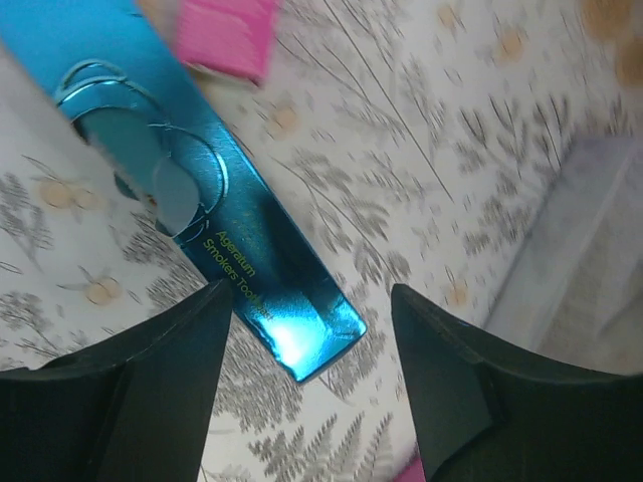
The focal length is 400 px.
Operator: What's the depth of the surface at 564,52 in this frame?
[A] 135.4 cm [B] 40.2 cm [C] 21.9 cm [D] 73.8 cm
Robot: C
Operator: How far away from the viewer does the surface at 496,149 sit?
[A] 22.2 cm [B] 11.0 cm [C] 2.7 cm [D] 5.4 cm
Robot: A
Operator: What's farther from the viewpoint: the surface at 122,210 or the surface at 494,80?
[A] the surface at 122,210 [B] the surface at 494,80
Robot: B
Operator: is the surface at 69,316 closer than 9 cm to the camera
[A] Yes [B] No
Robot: B
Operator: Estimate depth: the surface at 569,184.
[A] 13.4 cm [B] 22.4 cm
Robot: B
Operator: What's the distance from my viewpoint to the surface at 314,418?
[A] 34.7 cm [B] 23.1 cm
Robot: B
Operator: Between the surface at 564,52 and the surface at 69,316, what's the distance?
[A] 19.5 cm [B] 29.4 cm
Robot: B
